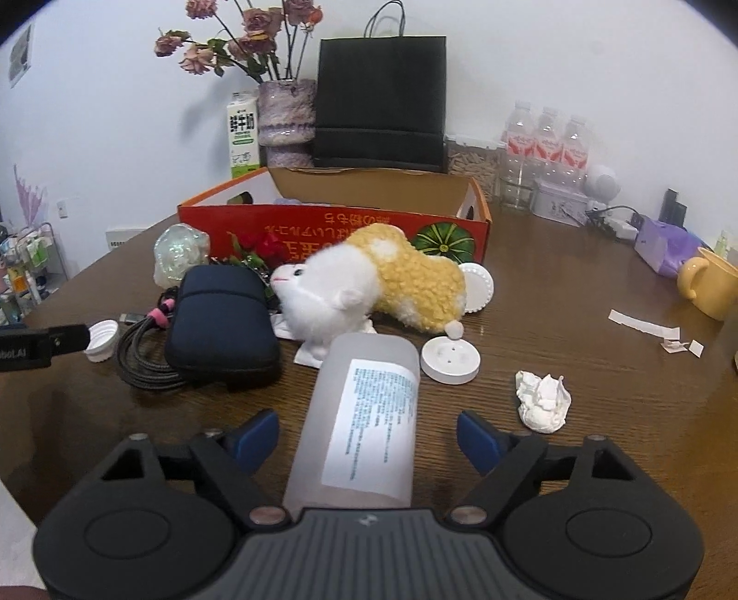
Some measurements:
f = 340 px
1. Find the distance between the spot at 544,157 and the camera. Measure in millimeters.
roughly 564 mm
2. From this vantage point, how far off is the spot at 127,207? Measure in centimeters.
roughly 95.9 cm
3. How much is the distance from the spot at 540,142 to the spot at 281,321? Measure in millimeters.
roughly 636 mm
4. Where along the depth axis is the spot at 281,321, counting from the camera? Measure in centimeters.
roughly 25.4 cm
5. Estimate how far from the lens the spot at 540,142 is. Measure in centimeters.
roughly 55.4 cm
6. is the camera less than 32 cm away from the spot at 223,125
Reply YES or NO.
NO
